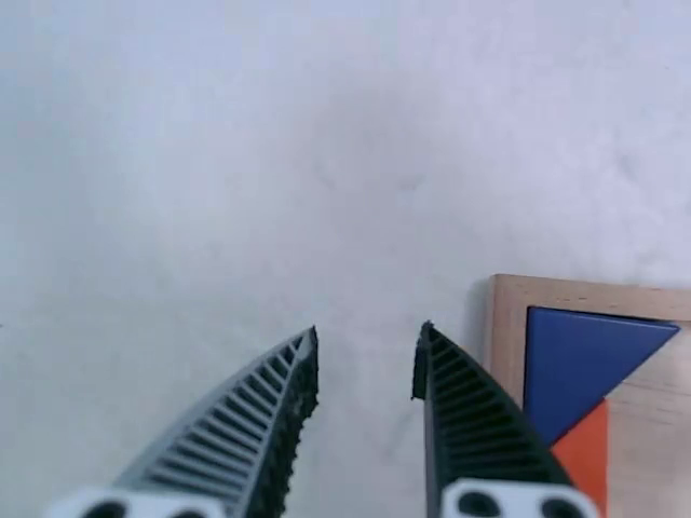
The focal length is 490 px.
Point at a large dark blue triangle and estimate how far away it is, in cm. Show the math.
Position in the image: (579, 353)
Opposite edges: (542, 308), (613, 387)
Apparent size = sqrt((613 - 542)**2 + (387 - 308)**2) = 106 px
Physical size ~ 2.8 cm
Distance from the camera = focal length * physical size / apparent size = 490 * 2.8 / 106 = 12.9 cm
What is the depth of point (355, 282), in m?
0.149
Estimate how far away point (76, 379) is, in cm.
14.5
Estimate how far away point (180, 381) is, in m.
0.145
